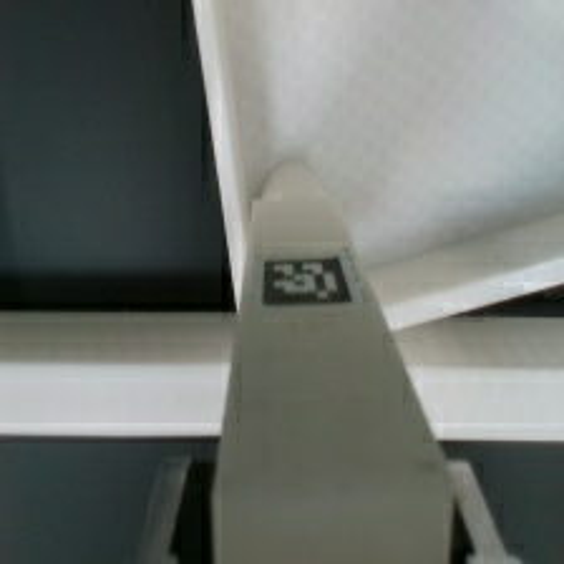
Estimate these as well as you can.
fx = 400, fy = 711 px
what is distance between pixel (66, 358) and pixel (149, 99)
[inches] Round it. 3in
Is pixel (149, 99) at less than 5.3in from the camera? nope
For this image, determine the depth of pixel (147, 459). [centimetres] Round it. 21cm
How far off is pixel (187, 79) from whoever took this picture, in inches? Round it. 7in
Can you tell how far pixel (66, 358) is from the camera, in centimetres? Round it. 17cm
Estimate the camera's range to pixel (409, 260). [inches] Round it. 7in
